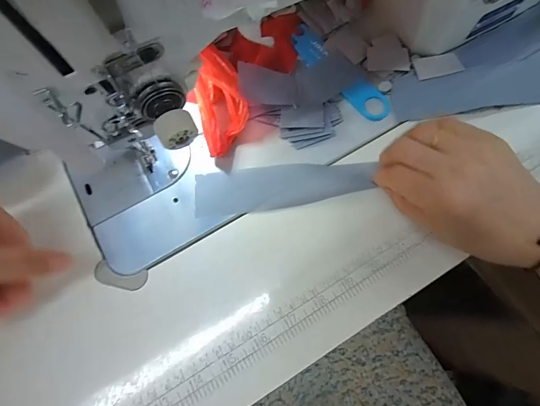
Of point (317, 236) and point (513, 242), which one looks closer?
point (513, 242)

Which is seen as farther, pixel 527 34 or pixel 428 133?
pixel 527 34

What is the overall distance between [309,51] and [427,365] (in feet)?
1.37

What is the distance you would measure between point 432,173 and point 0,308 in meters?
0.30

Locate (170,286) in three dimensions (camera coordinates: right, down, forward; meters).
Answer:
(-0.078, 0.064, 0.275)

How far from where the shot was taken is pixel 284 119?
29.4cm

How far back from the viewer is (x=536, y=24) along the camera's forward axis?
0.30 m

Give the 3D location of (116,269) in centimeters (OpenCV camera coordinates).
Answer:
(-11.9, 5.1, 27.4)

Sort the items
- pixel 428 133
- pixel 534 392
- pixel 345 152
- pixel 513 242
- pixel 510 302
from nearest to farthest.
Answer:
1. pixel 513 242
2. pixel 428 133
3. pixel 345 152
4. pixel 510 302
5. pixel 534 392

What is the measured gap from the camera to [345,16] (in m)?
0.31

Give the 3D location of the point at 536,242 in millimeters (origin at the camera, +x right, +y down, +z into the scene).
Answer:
(167, 24, 208)

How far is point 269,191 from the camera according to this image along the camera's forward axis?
286mm

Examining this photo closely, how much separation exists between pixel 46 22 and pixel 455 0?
268mm

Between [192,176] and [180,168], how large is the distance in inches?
0.53

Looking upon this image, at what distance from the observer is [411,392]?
436 mm

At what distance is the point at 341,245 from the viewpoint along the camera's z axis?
0.27 metres

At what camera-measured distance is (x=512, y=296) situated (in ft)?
1.46

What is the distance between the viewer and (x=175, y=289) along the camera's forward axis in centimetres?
27.4

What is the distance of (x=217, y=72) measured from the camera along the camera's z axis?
10.92 inches

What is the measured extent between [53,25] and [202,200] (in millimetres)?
178

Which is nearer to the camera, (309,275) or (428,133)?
(428,133)

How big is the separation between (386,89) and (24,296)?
1.073 ft

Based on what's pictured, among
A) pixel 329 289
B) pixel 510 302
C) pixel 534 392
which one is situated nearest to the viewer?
pixel 329 289
